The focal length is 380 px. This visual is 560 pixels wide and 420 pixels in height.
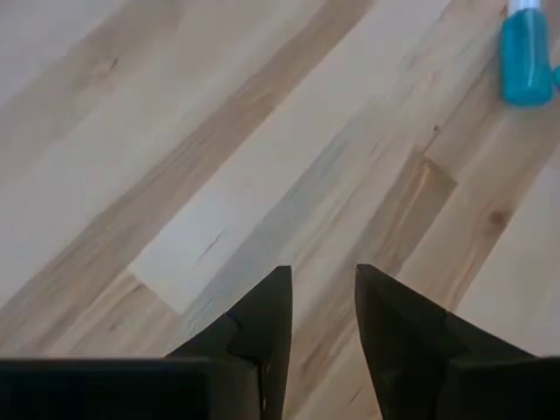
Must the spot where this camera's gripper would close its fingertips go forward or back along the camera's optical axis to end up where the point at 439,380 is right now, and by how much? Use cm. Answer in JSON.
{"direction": "back", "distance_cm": 5.1}

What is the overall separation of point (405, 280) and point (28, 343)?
0.223 meters

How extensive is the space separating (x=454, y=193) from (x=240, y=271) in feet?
0.506

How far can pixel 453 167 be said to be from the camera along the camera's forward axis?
261mm

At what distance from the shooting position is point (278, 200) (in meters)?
0.244

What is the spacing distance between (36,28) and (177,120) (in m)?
0.116

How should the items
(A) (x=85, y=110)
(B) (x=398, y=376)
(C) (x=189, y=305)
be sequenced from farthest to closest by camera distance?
(A) (x=85, y=110), (C) (x=189, y=305), (B) (x=398, y=376)

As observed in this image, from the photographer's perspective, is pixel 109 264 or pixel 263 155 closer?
pixel 109 264

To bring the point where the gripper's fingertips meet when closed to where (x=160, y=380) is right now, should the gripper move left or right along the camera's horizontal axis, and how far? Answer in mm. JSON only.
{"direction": "left", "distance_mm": 25}

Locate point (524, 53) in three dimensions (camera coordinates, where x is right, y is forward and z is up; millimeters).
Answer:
(179, 270, 115)

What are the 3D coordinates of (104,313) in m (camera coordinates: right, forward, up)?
(-0.101, 0.219, -0.059)

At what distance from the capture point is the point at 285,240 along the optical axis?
23.8cm

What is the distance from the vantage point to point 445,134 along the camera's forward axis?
267 mm

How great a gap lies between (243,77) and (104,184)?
0.381ft

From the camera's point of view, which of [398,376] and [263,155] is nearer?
[398,376]

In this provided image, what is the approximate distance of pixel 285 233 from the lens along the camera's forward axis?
0.239m

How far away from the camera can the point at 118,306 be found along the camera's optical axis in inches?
8.69

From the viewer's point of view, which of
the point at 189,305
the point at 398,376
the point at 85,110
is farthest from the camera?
the point at 85,110

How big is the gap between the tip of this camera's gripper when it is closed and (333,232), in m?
0.135

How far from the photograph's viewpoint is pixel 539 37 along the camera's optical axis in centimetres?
27.2

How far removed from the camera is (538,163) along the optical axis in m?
0.268

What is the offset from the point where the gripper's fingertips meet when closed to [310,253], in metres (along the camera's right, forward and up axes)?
(0.006, 0.129, -0.007)

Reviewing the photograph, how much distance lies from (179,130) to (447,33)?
0.218 meters

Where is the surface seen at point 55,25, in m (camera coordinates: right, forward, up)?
(-0.153, 0.262, 0.126)

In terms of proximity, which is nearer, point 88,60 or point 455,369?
point 455,369

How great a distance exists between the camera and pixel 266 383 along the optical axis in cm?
6.1

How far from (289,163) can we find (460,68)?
0.508ft
